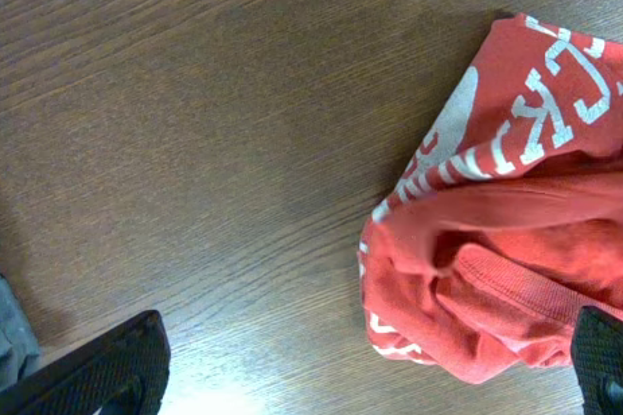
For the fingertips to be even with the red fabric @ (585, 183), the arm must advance 0.131m.
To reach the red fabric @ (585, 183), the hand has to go right.
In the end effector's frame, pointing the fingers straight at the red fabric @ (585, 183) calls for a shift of 0.110m to the right and 0.030m down.
